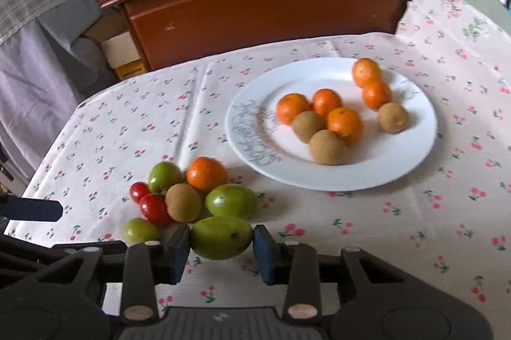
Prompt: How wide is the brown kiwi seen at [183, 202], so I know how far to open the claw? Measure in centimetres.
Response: 3

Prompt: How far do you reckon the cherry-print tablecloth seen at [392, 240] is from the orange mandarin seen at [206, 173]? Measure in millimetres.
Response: 145

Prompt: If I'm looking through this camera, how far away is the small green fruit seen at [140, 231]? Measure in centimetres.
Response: 20

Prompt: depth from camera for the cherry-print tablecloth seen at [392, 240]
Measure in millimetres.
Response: 153

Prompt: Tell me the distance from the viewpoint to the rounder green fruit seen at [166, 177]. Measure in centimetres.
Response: 23

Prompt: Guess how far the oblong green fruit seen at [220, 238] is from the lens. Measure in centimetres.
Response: 13

